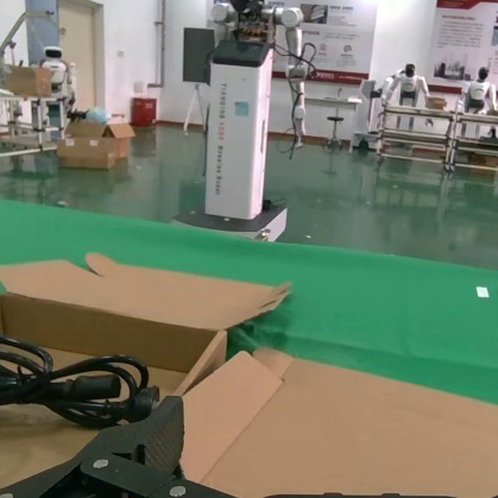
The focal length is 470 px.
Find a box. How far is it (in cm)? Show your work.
Position in the image: (90, 146)
Endpoints: (59, 143), (129, 147)
Span in the image = sqrt((129 - 59)^2 + (147 - 143)^2) = 70 px
Actual span ≈ 71.9 cm
Depth = focal length * actual span / span in the image = 470 * 71.9 / 70 = 482.8 cm
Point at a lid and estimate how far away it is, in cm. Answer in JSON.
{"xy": [181, 298], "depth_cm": 57.9}
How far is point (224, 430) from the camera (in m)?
0.347
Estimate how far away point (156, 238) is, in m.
0.818
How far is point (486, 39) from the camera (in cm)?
618.8
